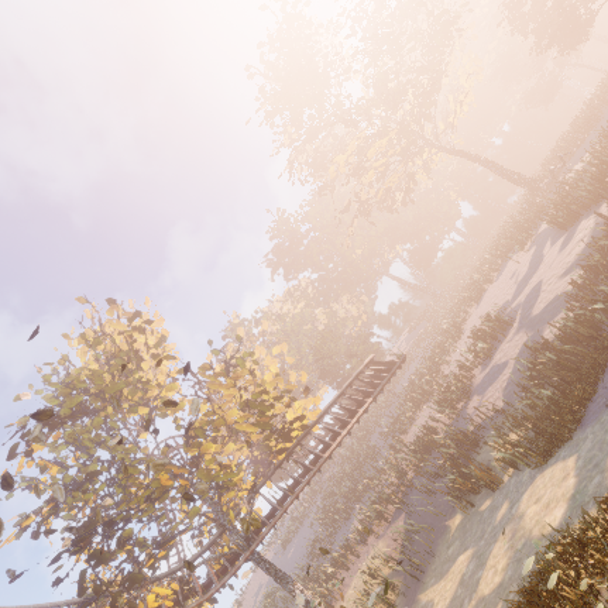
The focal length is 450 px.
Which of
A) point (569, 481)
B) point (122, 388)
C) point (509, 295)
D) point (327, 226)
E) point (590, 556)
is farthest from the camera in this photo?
point (327, 226)

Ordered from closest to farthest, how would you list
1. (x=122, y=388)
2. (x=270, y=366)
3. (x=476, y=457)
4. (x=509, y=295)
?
1. (x=476, y=457)
2. (x=122, y=388)
3. (x=270, y=366)
4. (x=509, y=295)

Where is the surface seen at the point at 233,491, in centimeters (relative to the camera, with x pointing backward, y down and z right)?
(-1931, 853, -322)

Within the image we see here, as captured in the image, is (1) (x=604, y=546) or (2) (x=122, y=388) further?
(2) (x=122, y=388)

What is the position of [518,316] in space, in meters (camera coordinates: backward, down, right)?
(-26.40, 0.92, 11.61)

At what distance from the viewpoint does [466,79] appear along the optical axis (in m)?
42.2

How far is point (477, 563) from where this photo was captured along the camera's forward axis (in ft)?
43.3

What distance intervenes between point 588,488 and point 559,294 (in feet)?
43.7

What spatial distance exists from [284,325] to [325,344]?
48.4 ft

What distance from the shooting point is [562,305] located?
72.5ft

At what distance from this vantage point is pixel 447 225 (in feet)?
242

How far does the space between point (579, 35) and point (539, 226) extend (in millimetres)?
15928

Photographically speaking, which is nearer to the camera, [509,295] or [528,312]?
[528,312]

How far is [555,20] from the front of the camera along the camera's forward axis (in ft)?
129

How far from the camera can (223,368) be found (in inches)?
827

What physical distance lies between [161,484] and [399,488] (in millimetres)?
14691

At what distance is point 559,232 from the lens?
28665 mm

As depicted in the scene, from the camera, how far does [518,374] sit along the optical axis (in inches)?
840

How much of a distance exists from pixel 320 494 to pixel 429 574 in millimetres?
40764

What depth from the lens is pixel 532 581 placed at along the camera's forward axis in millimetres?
8115

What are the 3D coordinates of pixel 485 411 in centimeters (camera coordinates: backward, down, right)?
(-2193, 521, 845)

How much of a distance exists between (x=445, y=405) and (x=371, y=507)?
862cm

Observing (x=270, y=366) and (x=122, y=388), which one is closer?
(x=122, y=388)
